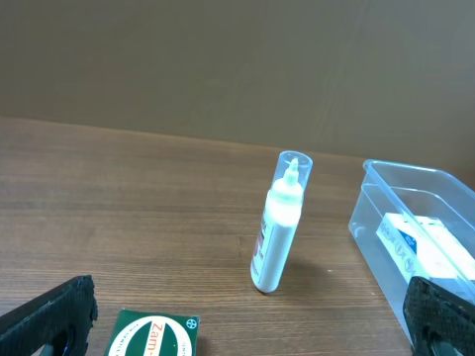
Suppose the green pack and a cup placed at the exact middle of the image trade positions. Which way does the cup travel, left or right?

Left.

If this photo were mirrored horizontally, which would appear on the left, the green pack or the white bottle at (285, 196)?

The white bottle.

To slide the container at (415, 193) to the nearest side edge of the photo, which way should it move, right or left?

Right.

